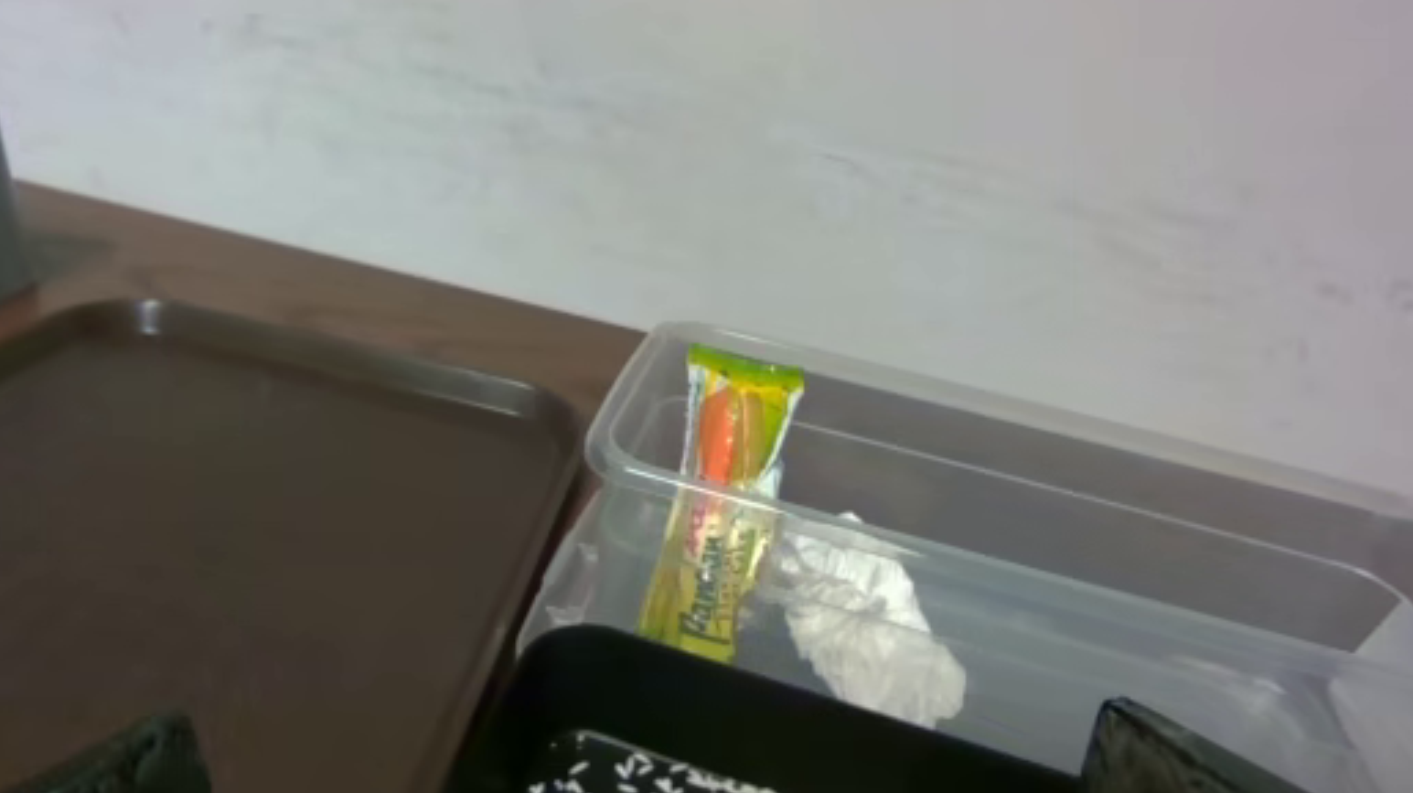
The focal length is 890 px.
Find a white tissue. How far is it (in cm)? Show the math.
Pixel: (873, 654)
Edge pixels: (807, 659), (915, 594)
Apparent size = sqrt((915 - 807)^2 + (659 - 594)^2) = 126 px
Physical size ≈ 4.6 cm
Depth = focal length * physical size / apparent size = 890 * 4.6 / 126 = 32.5 cm
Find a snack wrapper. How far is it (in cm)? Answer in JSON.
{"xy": [747, 393], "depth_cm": 34.9}
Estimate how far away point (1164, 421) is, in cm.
56.2
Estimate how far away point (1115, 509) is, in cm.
38.6
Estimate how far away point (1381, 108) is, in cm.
46.4
